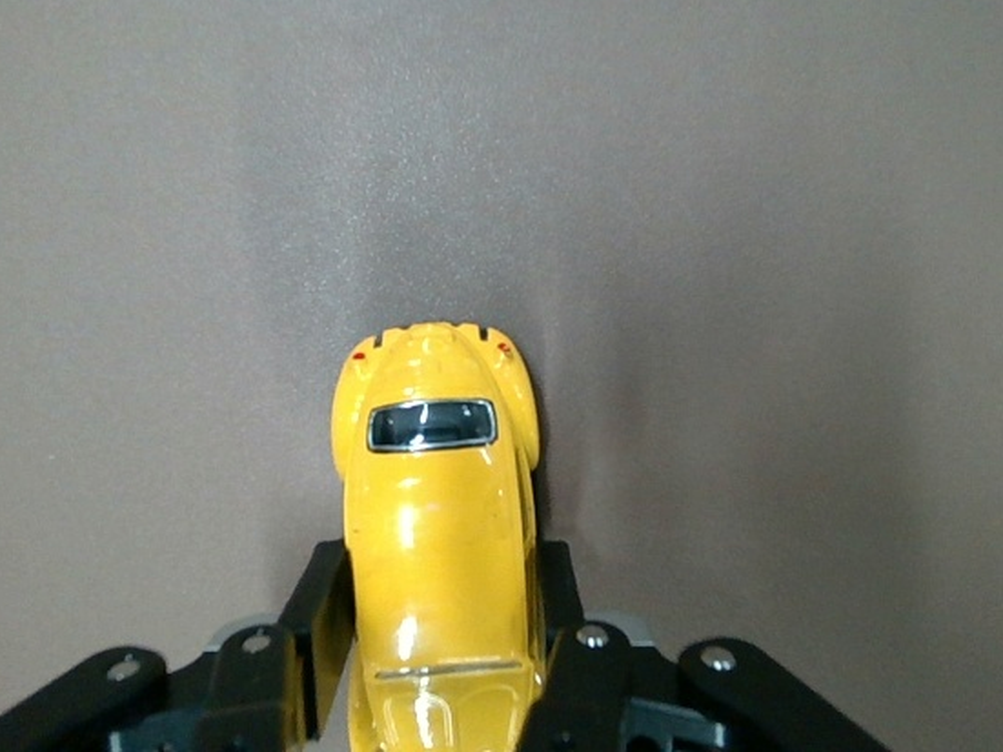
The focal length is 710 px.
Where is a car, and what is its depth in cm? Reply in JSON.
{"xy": [435, 419], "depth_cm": 14.3}
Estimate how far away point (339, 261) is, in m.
0.175
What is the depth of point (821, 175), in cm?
16.9
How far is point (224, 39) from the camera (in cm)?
17.6
